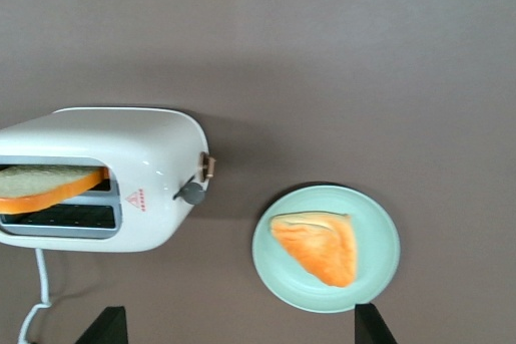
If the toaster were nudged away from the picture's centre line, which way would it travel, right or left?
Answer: Left
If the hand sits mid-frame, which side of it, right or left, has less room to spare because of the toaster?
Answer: Left
